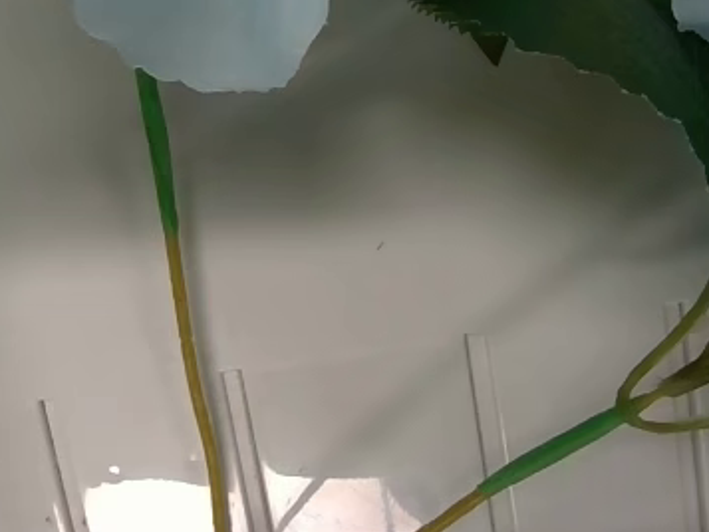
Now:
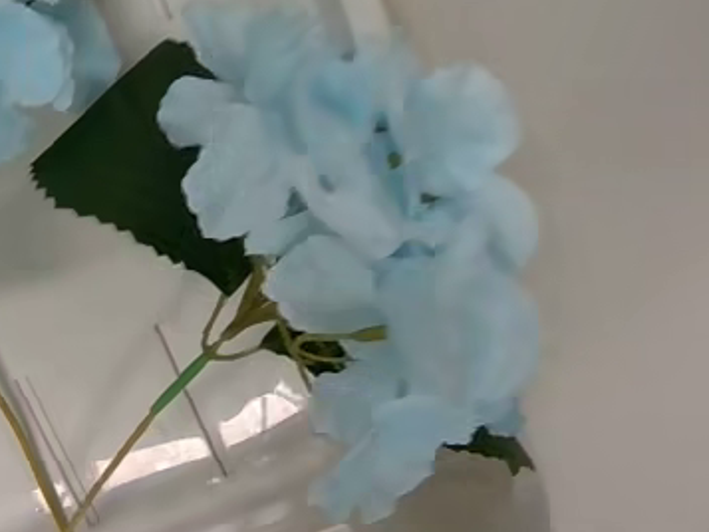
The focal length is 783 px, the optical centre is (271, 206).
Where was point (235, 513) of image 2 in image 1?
out of view
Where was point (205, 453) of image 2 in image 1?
out of view
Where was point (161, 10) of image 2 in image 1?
out of view
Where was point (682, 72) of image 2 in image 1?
out of view
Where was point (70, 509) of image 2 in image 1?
out of view
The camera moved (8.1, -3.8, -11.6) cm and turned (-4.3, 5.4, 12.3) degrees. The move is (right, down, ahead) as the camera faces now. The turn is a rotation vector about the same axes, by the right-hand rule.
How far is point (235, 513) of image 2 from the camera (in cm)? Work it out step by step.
Same point in image 1: out of view, so can't triangulate
Depth: about 33.7 cm
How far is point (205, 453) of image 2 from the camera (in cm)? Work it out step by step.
Same point in image 1: out of view, so can't triangulate
Depth: about 33.0 cm
